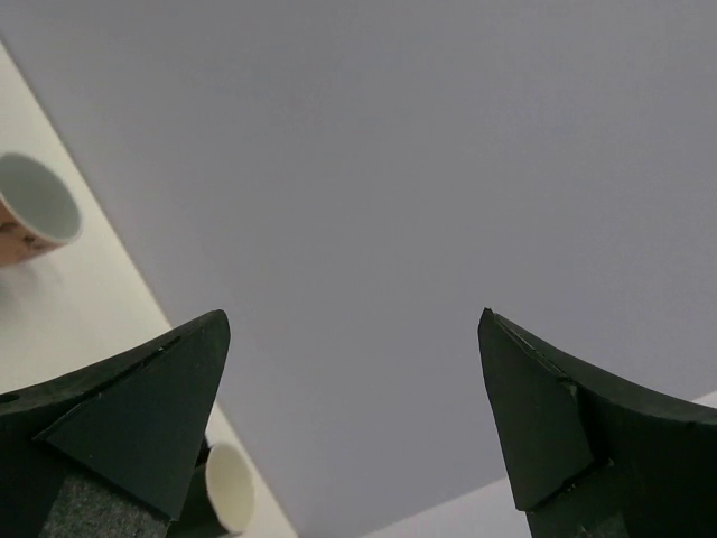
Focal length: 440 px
Which is the more distant of the spot at pixel [280, 112] and the spot at pixel [36, 296]? spot at pixel [280, 112]
Depth reading at the spot at pixel [251, 124]? Answer in centimetres. Just the number. 57.8
Estimate the camera's range to the spot at pixel [695, 414]. Answer in centimetres. Just the number. 6.4
What depth does the camera see the spot at pixel [295, 70] at? Answer in centimetres. Just the number. 56.3
what is distance of the spot at pixel [650, 52] to the camera
Answer in centimetres. Just the number. 53.4
